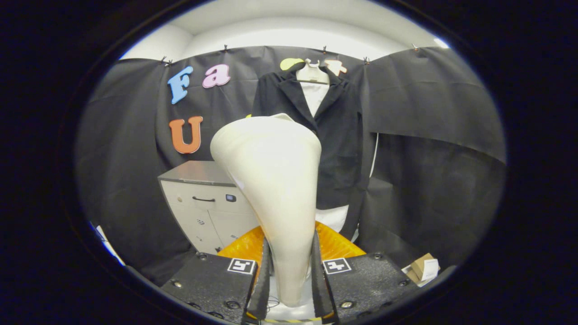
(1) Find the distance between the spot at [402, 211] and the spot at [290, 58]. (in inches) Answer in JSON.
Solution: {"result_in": 56.0}
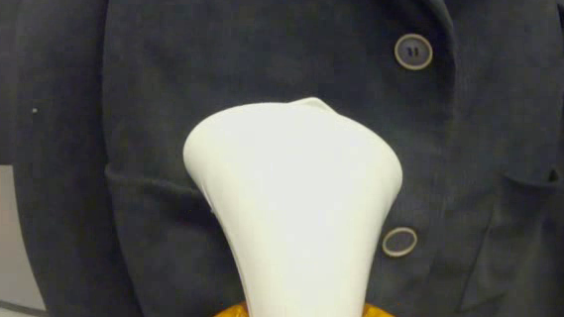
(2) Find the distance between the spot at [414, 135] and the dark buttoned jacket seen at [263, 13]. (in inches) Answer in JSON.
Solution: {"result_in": 4.3}
